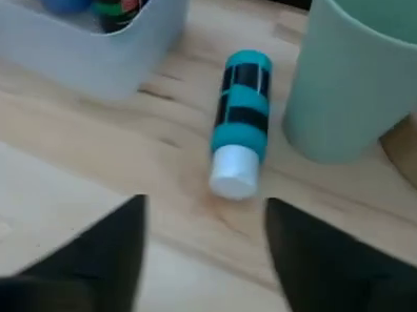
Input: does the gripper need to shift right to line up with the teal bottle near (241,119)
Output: Yep
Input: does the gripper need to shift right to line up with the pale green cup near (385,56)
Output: Yep
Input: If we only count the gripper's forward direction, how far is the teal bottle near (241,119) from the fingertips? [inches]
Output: 4 in
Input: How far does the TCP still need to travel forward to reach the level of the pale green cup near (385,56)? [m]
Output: 0.05 m
